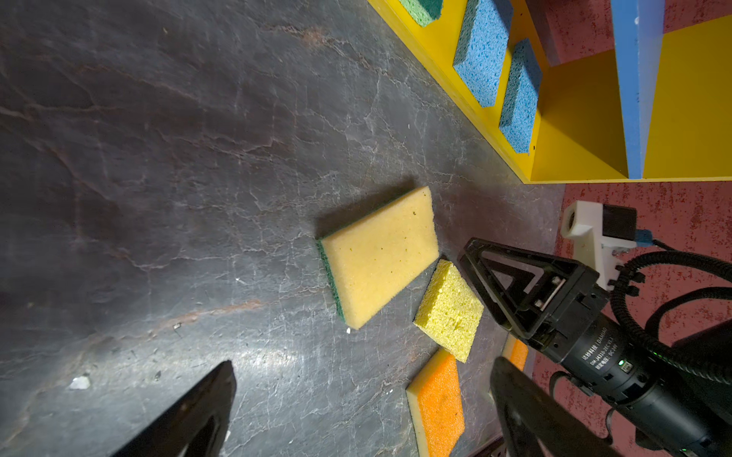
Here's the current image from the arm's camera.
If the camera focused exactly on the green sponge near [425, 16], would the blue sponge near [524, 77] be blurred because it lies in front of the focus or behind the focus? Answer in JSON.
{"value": "behind the focus"}
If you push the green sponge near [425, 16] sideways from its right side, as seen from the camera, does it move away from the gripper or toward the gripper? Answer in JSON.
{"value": "toward the gripper"}
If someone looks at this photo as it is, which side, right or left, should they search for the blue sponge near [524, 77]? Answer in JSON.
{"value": "right"}
